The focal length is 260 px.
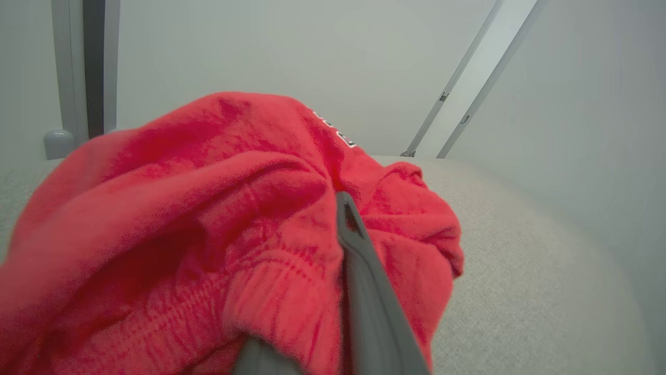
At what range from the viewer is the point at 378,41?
2.199 ft

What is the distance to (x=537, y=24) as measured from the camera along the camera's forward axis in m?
0.75

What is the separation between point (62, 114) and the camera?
377 millimetres

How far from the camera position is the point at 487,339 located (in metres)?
0.20

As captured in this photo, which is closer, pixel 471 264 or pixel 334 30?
pixel 471 264

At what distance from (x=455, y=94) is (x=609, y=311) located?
2.850 feet

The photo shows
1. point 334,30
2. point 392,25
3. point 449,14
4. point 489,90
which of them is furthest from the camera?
point 489,90

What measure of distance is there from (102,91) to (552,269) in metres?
0.75

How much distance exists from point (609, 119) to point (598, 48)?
195 millimetres

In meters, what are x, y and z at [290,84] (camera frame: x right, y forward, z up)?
(-0.097, 0.596, 0.240)

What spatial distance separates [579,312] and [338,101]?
650 mm

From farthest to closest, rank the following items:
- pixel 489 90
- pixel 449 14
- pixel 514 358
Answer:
pixel 489 90, pixel 449 14, pixel 514 358

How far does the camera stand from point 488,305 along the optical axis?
24.0 centimetres

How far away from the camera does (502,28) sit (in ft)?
2.74

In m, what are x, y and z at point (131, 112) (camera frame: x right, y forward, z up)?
(-0.353, 0.439, 0.131)

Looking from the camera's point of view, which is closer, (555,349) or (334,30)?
(555,349)

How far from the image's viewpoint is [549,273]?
0.35 m

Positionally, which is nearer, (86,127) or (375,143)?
(86,127)

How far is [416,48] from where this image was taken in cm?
76.9

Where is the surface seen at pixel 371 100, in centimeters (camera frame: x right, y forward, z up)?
(12.6, 79.8, 26.9)

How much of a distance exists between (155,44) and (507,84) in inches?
39.02

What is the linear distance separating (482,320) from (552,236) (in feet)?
1.33

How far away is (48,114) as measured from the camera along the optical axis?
0.36m
